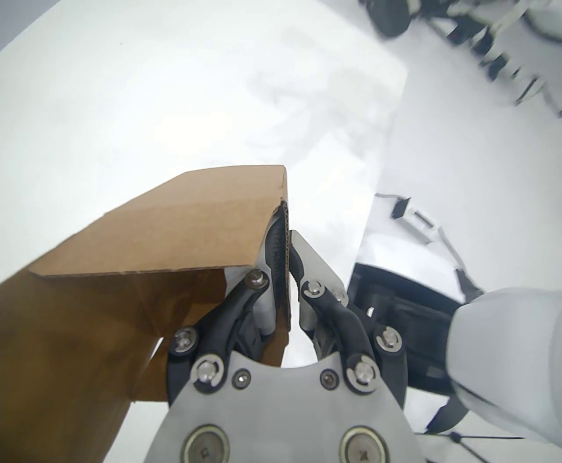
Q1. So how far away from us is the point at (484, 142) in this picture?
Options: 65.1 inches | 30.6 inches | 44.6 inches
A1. 65.1 inches

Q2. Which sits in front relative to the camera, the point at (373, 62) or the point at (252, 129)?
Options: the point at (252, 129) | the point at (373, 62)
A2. the point at (252, 129)

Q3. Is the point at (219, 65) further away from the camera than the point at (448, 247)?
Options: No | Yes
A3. No

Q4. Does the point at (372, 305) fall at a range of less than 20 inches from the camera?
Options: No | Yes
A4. No

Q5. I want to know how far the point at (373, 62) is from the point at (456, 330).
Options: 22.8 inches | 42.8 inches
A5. 22.8 inches

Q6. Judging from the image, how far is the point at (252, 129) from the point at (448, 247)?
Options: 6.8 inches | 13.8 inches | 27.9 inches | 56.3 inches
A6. 56.3 inches

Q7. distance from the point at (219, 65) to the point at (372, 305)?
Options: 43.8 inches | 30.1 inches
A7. 30.1 inches

